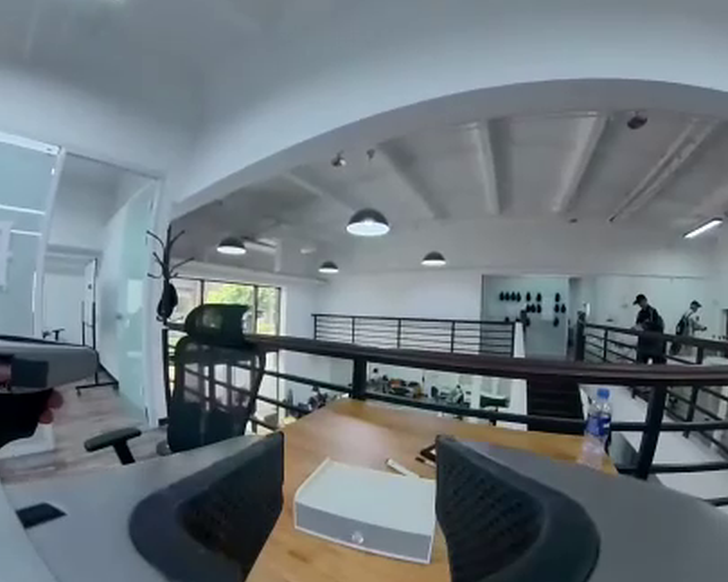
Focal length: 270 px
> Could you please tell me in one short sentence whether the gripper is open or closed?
The gripper is open.
> How far from the camera would you say point (277, 78) is?
It's roughly 1.74 m from the lens.
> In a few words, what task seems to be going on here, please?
Possibly reaching for the white and grey box.
> hey which is further back, the box at pixel (367, 507) or point (425, 302)
I'd go with point (425, 302).
> Please tell me the depth of point (337, 60) as seen from the camera.
1.46 m from the camera.
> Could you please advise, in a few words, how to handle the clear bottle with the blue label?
Grip gently and keep it upright.
